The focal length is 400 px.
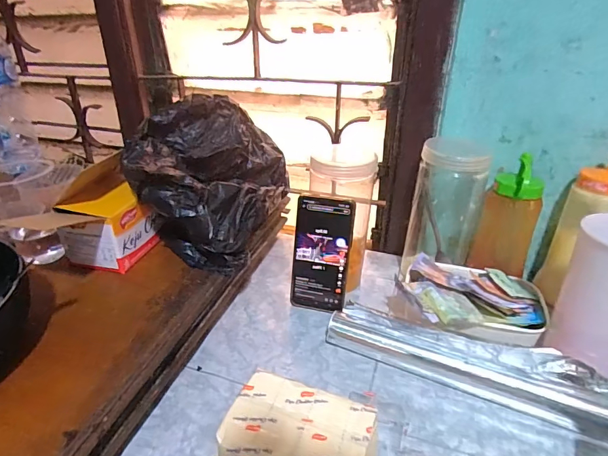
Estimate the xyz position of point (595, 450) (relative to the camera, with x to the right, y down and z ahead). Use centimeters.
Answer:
(27.9, 21.5, 41.2)

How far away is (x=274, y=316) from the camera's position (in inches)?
22.48

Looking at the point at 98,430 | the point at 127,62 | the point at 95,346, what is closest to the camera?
the point at 98,430

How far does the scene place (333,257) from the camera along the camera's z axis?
21.77 inches

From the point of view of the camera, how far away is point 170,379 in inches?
17.91

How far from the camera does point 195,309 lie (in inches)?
18.32

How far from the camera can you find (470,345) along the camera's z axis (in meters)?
0.498

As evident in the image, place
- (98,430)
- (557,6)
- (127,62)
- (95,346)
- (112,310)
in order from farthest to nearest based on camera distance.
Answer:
(127,62)
(557,6)
(112,310)
(95,346)
(98,430)

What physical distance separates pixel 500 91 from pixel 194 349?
1.740 ft

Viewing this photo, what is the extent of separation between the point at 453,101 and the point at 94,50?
2.569 feet

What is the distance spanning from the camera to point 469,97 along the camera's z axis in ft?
1.900

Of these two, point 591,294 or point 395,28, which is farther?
point 395,28

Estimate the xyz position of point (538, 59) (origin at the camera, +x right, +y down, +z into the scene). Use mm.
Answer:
(295, -213, 535)

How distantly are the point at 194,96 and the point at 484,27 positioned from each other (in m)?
0.401

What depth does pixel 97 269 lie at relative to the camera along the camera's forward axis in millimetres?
525

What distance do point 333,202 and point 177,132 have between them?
25.1cm

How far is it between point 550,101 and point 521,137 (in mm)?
55

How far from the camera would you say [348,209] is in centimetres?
52.8

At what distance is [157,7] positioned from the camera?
723 mm

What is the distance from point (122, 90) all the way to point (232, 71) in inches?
8.64

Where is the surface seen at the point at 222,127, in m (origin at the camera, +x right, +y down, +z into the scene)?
(-0.123, -0.150, 0.587)

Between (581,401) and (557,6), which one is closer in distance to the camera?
(581,401)
